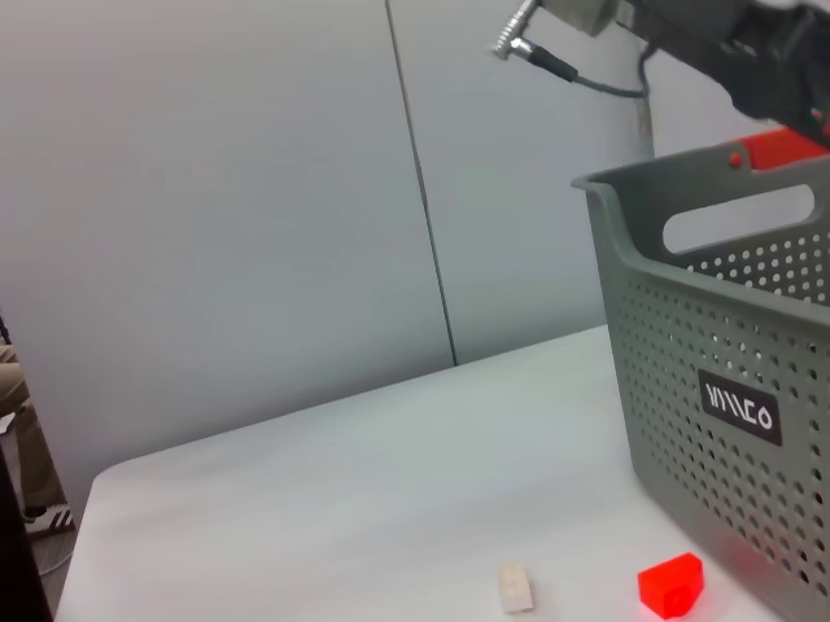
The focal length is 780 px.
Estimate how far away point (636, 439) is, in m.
0.479
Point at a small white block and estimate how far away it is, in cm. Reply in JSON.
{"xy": [514, 586], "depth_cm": 42.3}
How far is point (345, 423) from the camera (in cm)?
70.6
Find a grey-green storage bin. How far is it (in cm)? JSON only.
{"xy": [719, 327], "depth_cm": 33.7}
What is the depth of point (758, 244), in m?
0.528
